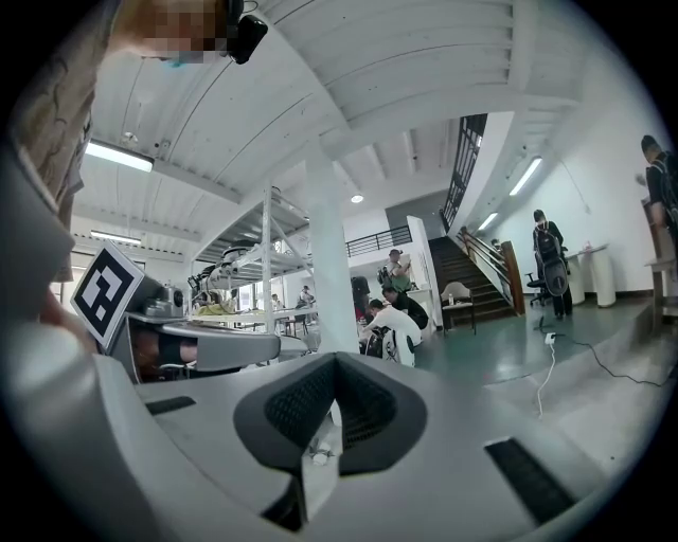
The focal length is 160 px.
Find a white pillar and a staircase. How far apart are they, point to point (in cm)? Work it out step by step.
White pillar: at (331, 264), depth ≈ 116.2 cm
Staircase: at (481, 279), depth ≈ 261.6 cm
Difference across the image ≈ 297.9 cm
Depth difference = 261.6 - 116.2 = 145.4 cm
Straight-line distance = √(difference across the image² + depth difference²) = √(297.9² + 145.4²) = 331.5 cm
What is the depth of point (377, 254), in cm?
627.3
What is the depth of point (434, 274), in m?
2.363
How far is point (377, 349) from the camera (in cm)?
125.8
